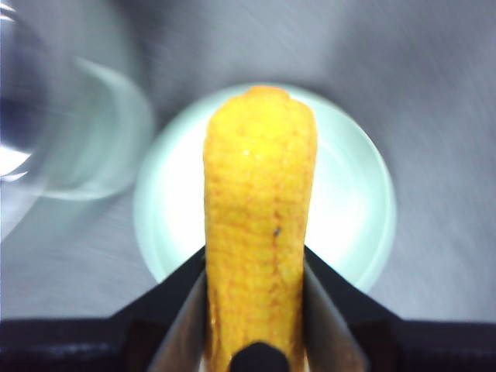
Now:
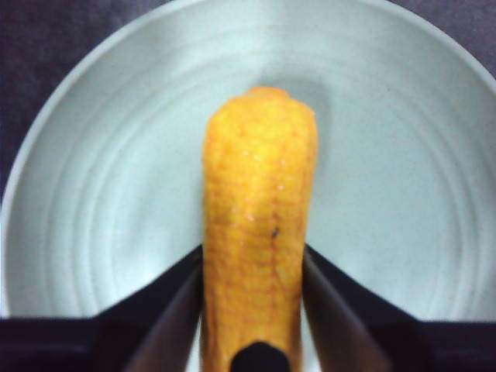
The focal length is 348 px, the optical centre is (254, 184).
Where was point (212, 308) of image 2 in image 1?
moved
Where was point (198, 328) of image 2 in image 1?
moved
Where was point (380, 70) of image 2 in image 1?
[321, 114]
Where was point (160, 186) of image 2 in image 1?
hidden
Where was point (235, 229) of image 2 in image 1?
moved
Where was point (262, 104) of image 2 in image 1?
moved
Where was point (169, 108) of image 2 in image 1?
hidden
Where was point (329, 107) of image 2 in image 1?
hidden
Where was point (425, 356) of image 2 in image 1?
on the gripper
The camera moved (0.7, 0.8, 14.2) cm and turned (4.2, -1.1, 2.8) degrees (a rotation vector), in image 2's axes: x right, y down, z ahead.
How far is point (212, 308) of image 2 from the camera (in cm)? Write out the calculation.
Same point in image 1: it moved, so can't triangulate
Depth ≈ 10.3 cm
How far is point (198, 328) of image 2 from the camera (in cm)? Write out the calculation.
Same point in image 1: it moved, so can't triangulate
Depth ≈ 11.5 cm
